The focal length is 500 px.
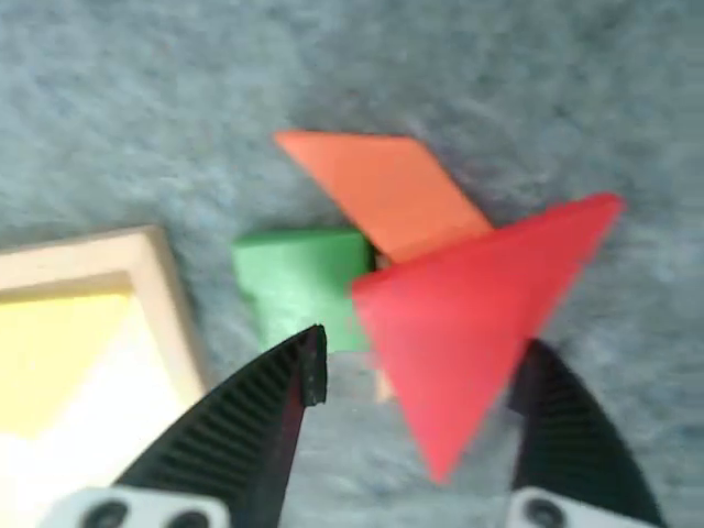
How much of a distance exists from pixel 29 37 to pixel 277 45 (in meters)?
0.06

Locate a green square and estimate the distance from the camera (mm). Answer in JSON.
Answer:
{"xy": [292, 282], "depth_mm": 135}

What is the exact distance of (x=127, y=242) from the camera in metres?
0.13

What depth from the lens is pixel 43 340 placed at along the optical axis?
149 millimetres

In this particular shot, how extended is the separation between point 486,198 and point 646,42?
4.9cm

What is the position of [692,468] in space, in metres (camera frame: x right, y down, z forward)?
(0.109, 0.066, 0.156)

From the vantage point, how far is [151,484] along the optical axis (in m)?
0.08

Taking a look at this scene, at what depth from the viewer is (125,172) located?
13.6cm

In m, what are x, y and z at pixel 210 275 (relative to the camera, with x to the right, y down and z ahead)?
(-0.039, 0.005, 0.145)

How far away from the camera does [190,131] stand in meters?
0.13

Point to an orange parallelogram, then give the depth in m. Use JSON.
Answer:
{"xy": [380, 187], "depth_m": 0.124}

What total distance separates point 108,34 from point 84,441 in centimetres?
13.0

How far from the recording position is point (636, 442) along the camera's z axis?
0.15 metres

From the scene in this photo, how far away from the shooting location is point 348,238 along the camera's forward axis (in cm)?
13.0

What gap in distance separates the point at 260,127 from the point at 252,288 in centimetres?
4.3

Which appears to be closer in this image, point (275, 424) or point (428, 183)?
point (275, 424)

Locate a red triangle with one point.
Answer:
(474, 308)

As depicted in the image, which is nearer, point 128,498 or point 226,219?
point 128,498

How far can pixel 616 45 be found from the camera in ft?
0.38
